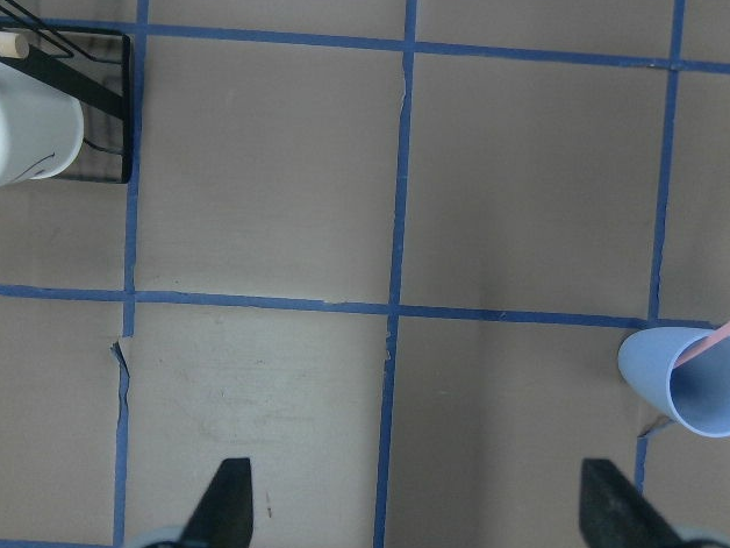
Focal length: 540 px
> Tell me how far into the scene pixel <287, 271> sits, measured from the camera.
19.5 in.
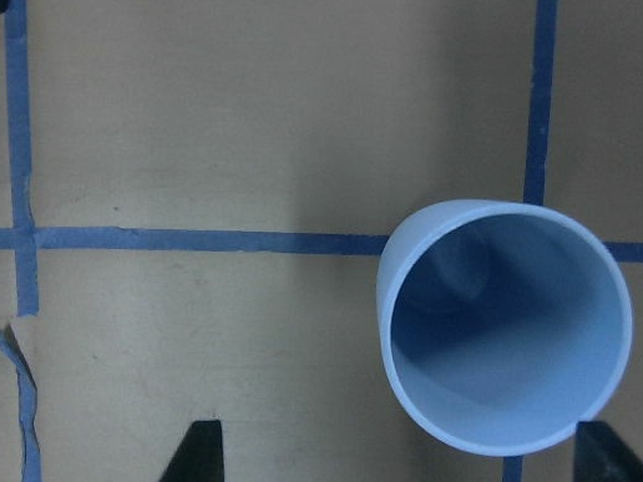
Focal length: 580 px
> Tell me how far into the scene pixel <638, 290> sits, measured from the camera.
11.1 in.
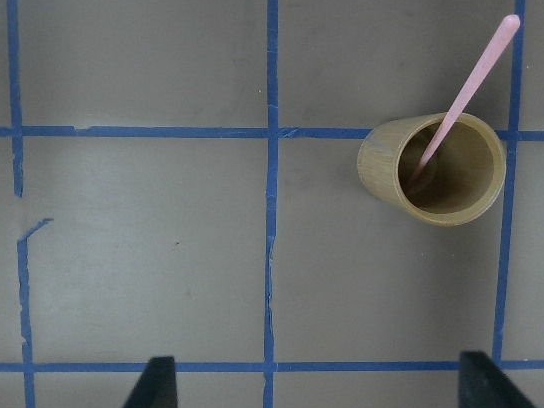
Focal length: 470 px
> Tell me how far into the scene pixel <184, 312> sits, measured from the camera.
18.7 in.
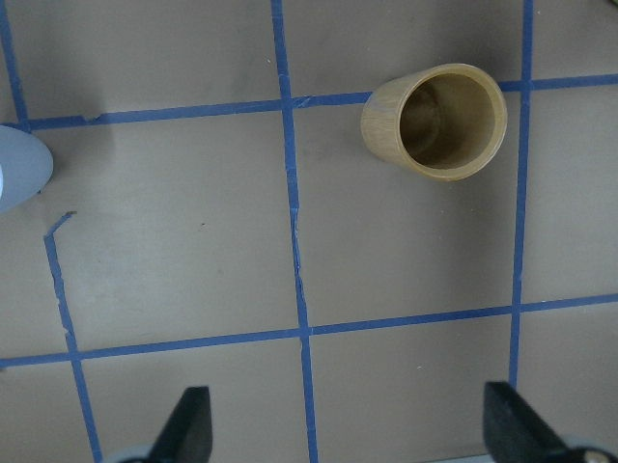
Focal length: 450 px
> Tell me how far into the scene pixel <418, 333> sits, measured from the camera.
19.8 in.
